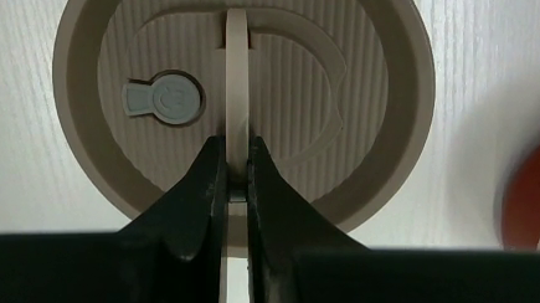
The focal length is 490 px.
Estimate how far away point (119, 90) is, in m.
0.147
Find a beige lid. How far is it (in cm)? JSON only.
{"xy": [340, 58], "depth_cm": 14.1}
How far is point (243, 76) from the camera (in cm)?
13.5
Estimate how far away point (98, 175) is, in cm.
15.0
